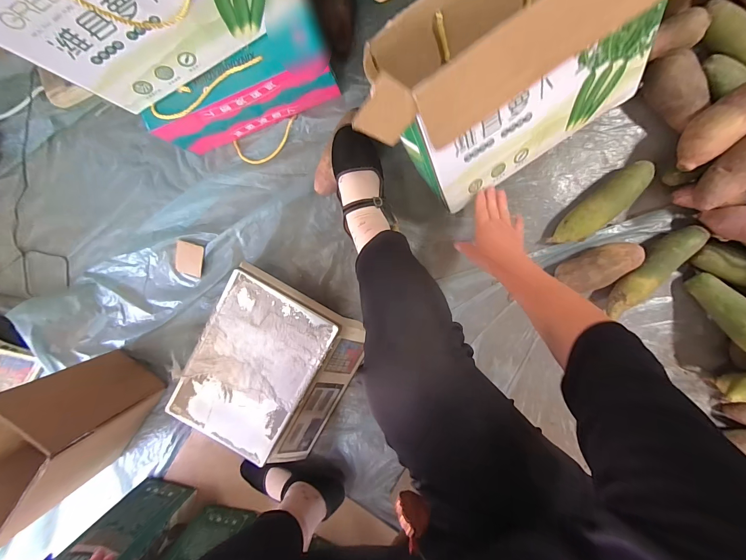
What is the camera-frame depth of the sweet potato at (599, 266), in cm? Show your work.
Opposite edges: (565, 284), (638, 244)
Actual size across the line of sight ≈ 15.7 cm
Size in the image = √((638 - 565)² + (284 - 244)²) = 83 px
Focal length ≈ 320 px
Distance from the camera = focal length × actual size / size in the image = 320 × 15.7 / 83 = 60.5 cm
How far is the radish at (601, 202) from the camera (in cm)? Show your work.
Opposite edges: (557, 244), (648, 160)
Actual size across the line of sight ≈ 22.9 cm
Size in the image = √((648 - 557)² + (244 - 160)²) = 124 px
Distance from the camera = focal length × actual size / size in the image = 320 × 22.9 / 124 = 59.1 cm
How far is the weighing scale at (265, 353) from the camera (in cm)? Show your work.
Opposite edges: (308, 296), (229, 448)
Actual size across the line of sight ≈ 35.8 cm
Size in the image = √((308 - 229)² + (448 - 296)²) = 171 px
Distance from the camera = focal length × actual size / size in the image = 320 × 35.8 / 171 = 67.0 cm
